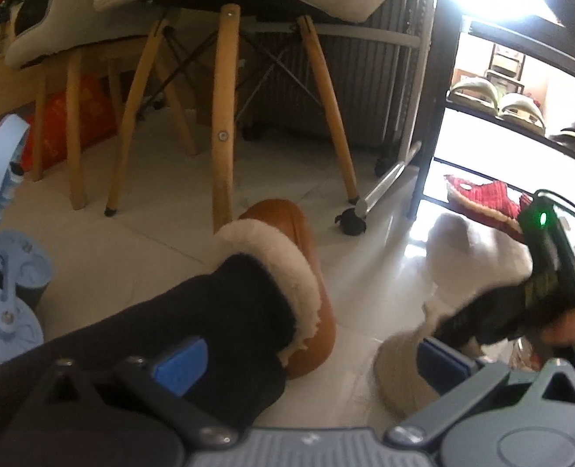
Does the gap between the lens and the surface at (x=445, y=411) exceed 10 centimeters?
No.
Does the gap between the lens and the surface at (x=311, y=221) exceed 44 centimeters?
Yes.
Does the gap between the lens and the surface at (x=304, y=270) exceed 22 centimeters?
Yes.
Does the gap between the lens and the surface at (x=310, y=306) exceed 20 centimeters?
Yes.
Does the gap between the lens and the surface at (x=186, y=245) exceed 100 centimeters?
No.
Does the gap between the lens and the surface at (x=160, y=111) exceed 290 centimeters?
No.
